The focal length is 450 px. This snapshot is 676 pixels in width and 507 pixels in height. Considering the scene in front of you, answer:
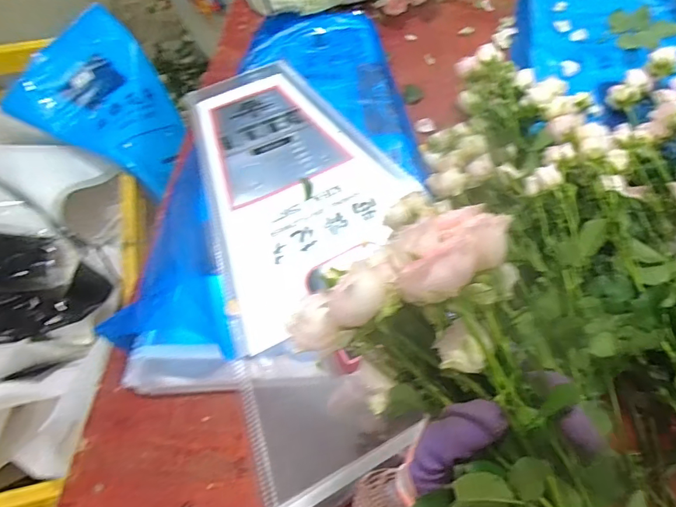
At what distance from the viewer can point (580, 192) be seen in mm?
536

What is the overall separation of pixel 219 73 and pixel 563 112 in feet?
1.76

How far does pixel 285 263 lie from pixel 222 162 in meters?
0.17

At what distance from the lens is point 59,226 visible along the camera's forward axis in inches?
41.03

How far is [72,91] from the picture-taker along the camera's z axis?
113.9 centimetres

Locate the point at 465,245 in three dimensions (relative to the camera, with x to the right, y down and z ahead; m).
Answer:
(0.064, -0.004, 0.219)

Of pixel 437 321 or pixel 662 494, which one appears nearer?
pixel 437 321

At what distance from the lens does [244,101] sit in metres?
0.67

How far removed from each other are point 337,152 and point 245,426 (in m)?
0.37

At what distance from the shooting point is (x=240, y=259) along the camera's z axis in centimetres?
57.6

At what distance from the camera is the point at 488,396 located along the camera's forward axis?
245 millimetres

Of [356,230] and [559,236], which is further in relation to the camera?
[356,230]

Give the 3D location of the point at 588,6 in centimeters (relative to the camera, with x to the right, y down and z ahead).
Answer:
(41.7, -41.1, 71.9)

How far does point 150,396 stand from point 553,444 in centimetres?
44.9

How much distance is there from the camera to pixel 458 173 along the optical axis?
1.797 feet

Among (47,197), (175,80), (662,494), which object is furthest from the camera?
(175,80)

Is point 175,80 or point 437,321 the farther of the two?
point 175,80

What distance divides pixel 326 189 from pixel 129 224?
55.8cm

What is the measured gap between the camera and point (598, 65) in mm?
661

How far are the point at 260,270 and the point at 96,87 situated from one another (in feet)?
2.70

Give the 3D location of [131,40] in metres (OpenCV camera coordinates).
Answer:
(-0.485, -0.508, 1.154)

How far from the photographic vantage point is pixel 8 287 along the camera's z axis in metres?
0.92

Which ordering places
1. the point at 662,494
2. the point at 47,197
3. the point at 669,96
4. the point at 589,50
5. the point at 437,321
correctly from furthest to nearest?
the point at 47,197 > the point at 589,50 > the point at 669,96 > the point at 662,494 > the point at 437,321
